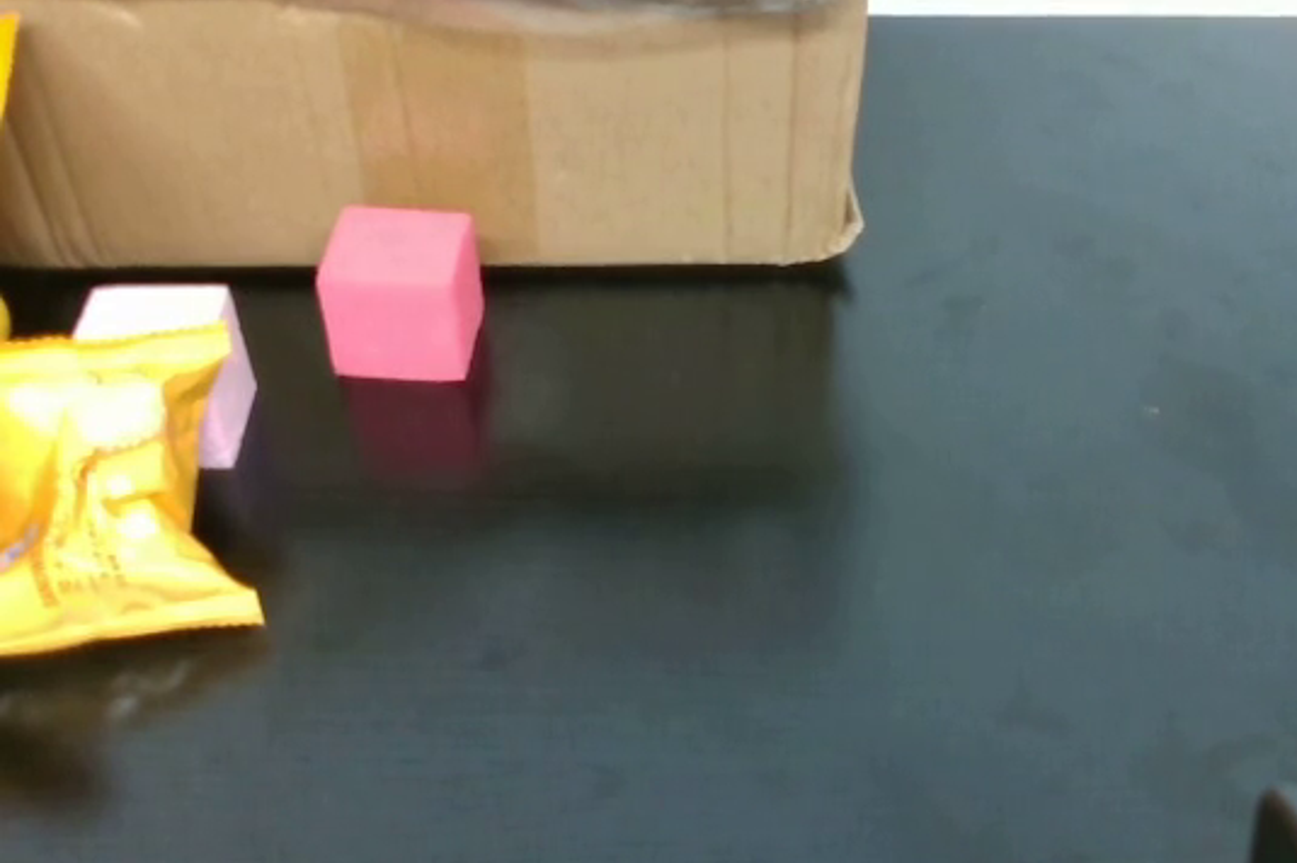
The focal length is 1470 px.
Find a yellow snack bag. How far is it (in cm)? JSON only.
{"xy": [105, 561], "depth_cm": 34.5}
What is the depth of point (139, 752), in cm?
33.2
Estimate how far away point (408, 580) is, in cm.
37.4
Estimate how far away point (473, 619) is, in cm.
36.6
